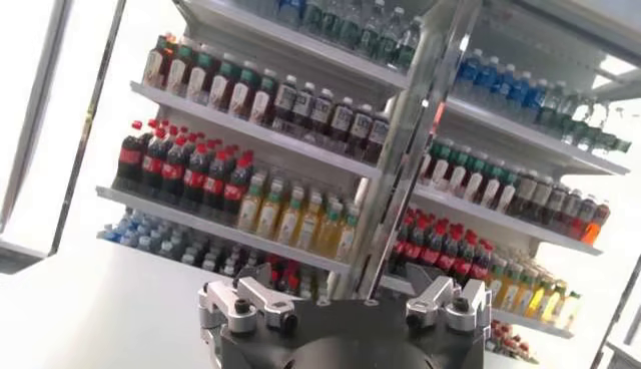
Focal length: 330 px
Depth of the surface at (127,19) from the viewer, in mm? Looks like 1479 millimetres.
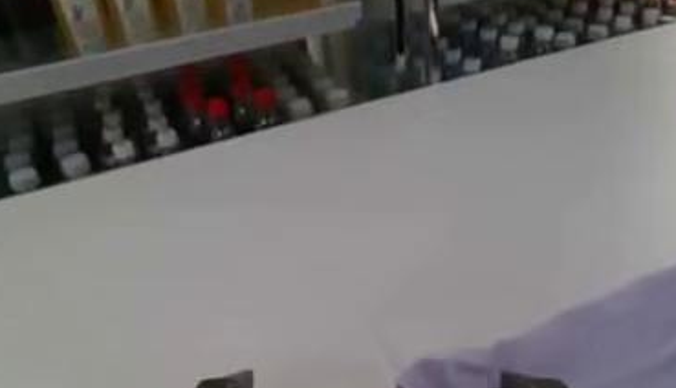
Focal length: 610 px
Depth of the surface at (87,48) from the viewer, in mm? Looks like 844 millimetres.
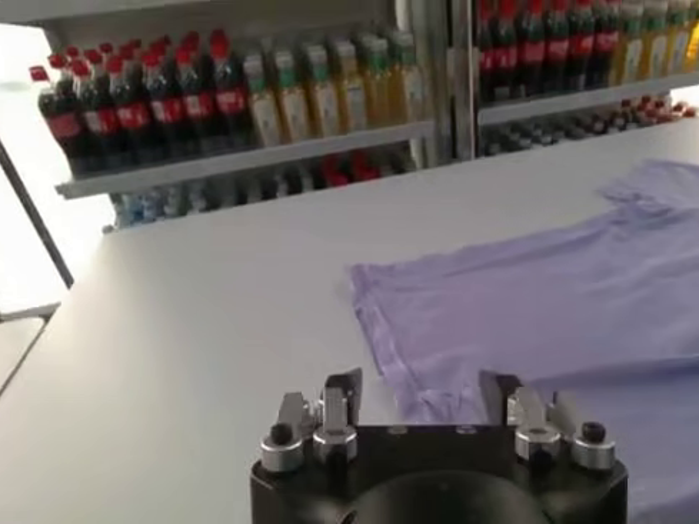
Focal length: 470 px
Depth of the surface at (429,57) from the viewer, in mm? Looks like 1121 millimetres.
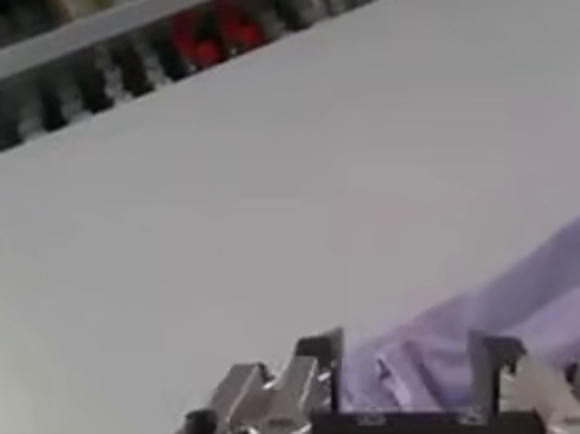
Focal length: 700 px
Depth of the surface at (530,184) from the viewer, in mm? Looks like 395 millimetres.
